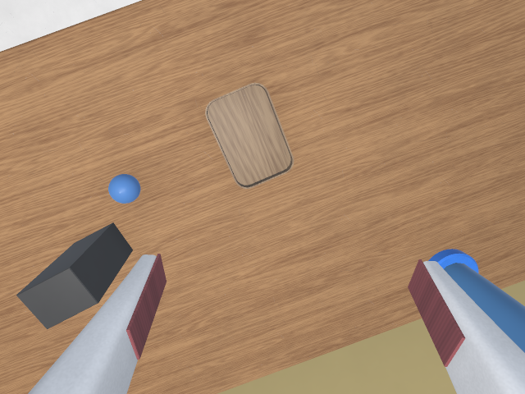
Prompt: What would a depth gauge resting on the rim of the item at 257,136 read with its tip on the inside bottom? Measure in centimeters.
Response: 1.4 cm

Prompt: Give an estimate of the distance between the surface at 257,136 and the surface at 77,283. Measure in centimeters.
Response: 28.0 cm

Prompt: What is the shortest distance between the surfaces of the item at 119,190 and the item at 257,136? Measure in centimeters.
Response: 11.9 cm

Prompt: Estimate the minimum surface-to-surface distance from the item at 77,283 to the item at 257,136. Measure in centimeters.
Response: 18.4 cm

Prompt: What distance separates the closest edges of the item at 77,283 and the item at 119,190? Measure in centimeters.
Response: 4.1 cm

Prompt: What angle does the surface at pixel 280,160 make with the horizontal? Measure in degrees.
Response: 0 deg

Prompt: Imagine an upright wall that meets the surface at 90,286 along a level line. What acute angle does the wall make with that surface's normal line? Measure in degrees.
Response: 89 deg

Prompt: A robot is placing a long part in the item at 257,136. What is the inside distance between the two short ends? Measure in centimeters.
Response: 12.5 cm

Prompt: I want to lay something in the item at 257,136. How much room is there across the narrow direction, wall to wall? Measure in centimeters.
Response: 8.5 cm

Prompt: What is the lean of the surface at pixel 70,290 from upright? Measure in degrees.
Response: 90 deg

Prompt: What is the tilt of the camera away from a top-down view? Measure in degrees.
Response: 17 deg

